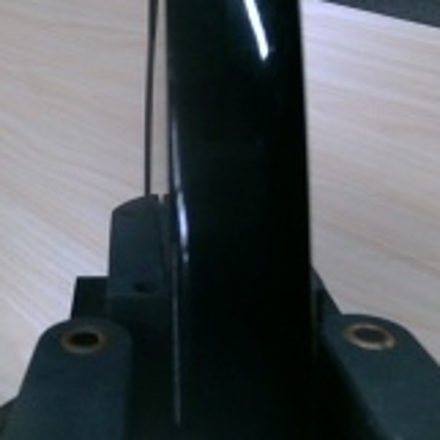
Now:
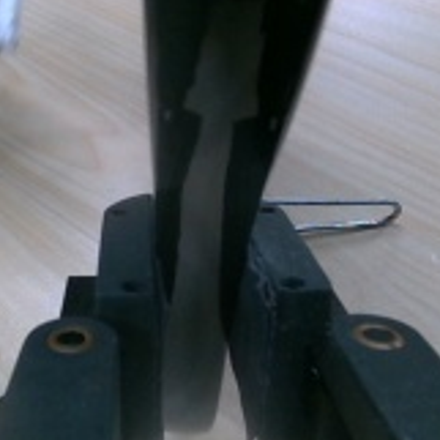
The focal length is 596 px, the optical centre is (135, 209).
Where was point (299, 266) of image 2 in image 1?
on the gripper
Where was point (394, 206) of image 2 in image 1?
hidden
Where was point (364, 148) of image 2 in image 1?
hidden
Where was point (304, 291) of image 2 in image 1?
on the gripper
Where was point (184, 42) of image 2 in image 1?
on the gripper
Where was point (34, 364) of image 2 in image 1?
on the gripper
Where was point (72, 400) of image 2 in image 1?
on the gripper
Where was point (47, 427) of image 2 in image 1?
on the gripper
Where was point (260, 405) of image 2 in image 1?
on the gripper
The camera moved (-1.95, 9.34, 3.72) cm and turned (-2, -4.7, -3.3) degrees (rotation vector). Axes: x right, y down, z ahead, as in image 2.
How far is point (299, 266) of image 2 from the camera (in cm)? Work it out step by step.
In image 1: it moves with the camera, so can't triangulate
Estimated depth ≈ 8.2 cm
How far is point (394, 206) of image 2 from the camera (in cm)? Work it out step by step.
In image 1: hidden, so can't triangulate
Estimated depth ≈ 22.3 cm
